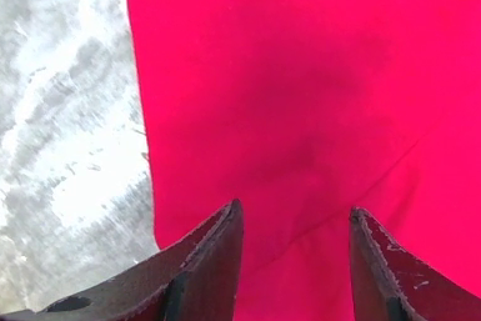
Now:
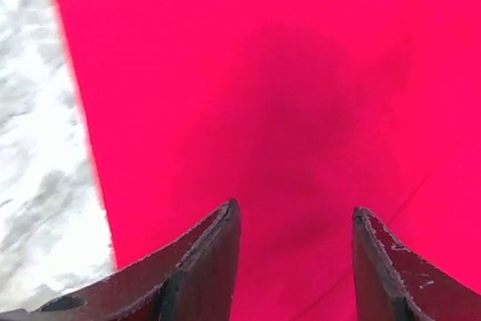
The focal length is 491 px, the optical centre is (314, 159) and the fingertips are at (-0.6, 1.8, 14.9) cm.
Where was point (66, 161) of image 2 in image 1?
[105, 33]
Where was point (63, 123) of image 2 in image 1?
out of view
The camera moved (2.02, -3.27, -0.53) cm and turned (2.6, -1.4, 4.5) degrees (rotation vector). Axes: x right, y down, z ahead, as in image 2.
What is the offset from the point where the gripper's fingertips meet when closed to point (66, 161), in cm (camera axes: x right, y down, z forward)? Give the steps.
In image 1: (105, 33)
Lens distortion: small
Without the rotation = (105, 33) rotated by (-2.6, 1.4, -4.5) degrees = (113, 74)
Disparity in y = 74 - 161 = -87 px
Pixels from centre = 74 - 159 = -85 px
Depth = (focal length * move down - pixels from centre * move ahead) / disparity = (491 * (-3.27) - (-85) * (-0.53)) / (-87) = (-1605.57 - 45.05) / (-87) = -1650.62 / (-87) = 19.0 cm
Right of the camera = (x - centre x) * depth / focal length = (66 - 314) * 19.0 / 491 = -9.6 cm
Down from the camera = (y - centre y) * depth / focal length = (161 - 159) * 19.0 / 491 = 0.1 cm
From the fingertips = (right, down, depth) - fingertips = (-9.6, 0.1, 19.0) - (-0.6, 1.8, 14.9) = (-9.0, -1.7, 4.1) cm
Between the fingers? no
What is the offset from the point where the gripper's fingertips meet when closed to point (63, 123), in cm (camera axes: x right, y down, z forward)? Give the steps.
In image 1: out of view, so can't triangulate
Depth by eye ≈ 18.4 cm
Right of the camera = (x - centre x) * depth / focal length = (63 - 314) * 18.4 / 491 = -9.4 cm
Down from the camera = (y - centre y) * depth / focal length = (123 - 159) * 18.4 / 491 = -1.3 cm
From the fingertips = (right, down, depth) - fingertips = (-9.4, -1.3, 18.4) - (-0.6, 1.8, 14.9) = (-8.8, -3.1, 3.5) cm
Between the fingers? no
